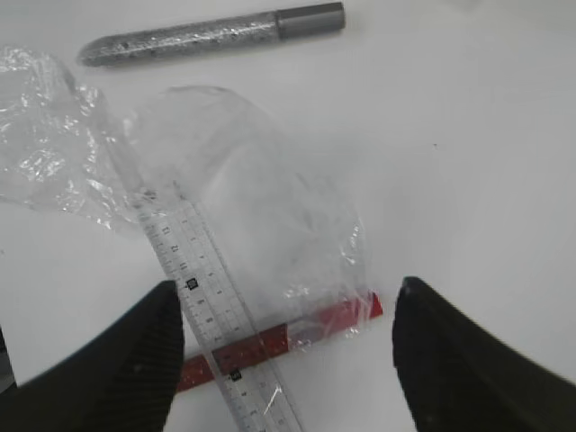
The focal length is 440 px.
Sideways and up-down adjustment to point the claw at the silver glue pen at (206, 37) (centimeters)? left by 3.5 cm, up by 5.6 cm
How far off is the red glue pen at (338, 317) from the hand's fingertips (centimeters)? ~12.3 cm
Is the gripper's aim off the ruler at (193, 270) by no more than 5 cm? no
The ruler at (193, 270) — how far ahead of the fingertips along the approach axis (centimeters)? ~9.5 cm
